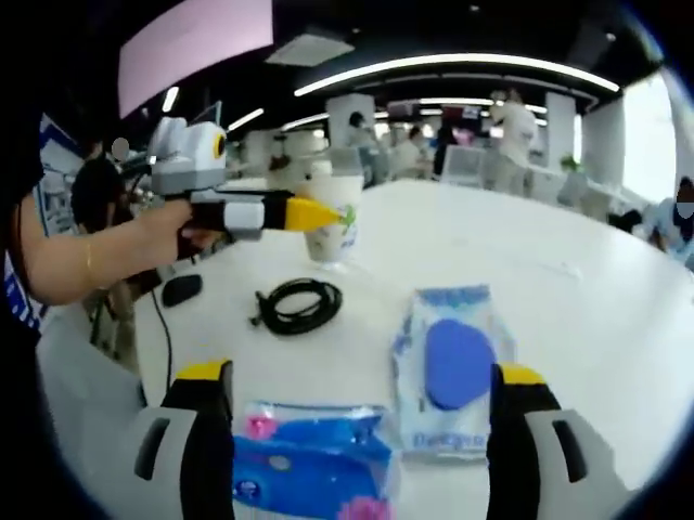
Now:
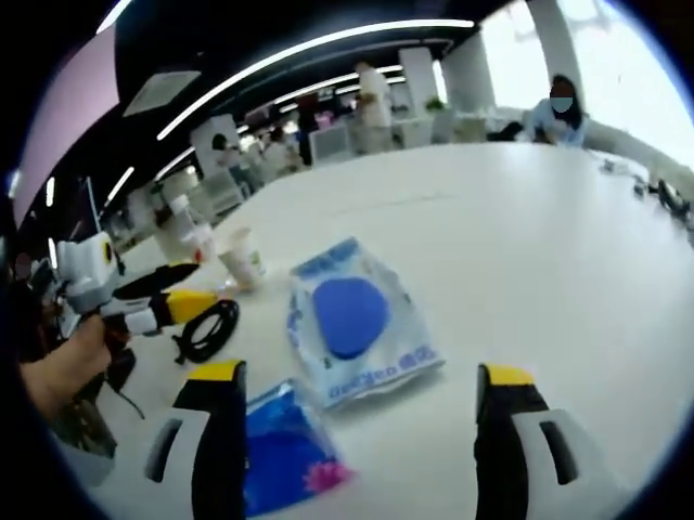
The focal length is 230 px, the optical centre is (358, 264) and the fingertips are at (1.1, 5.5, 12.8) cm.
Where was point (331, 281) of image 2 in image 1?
[452, 321]
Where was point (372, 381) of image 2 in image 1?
[459, 444]
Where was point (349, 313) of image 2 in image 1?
[459, 363]
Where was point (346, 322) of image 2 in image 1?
[453, 371]
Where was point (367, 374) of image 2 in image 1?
[456, 434]
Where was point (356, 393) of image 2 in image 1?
[441, 451]
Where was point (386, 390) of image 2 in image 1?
[470, 458]
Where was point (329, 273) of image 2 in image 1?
[452, 311]
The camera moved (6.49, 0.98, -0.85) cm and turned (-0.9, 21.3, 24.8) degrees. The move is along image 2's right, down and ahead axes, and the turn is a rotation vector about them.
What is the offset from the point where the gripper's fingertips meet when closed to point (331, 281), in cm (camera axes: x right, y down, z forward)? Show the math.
Match in image 1: (452, 321)
Lens distortion: too large to triangulate
Depth by eye: about 27.9 cm
Right of the camera = (x - centre x) * depth / focal length = (331 - 358) * 27.9 / 230 = -3.3 cm
Down from the camera = (y - centre y) * depth / focal length = (281 - 264) * 27.9 / 230 = 2.1 cm
From the fingertips = (right, down, depth) - fingertips = (-3.3, 2.1, 27.9) - (1.1, 5.5, 12.8) = (-4.4, -3.4, 15.1) cm
Would the fingertips close on that exact spot? no
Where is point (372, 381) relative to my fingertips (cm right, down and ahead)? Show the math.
Match in image 1: (459, 444)
Lens distortion: too large to triangulate
Depth by eye: about 15.7 cm
Right of the camera: about 1.1 cm
Down from the camera: about 8.8 cm
From the fingertips = (right, down, depth) - fingertips = (1.1, 8.8, 15.7) - (1.1, 5.5, 12.8) = (0.0, 3.3, 2.9) cm
Would the fingertips close on that exact spot? no
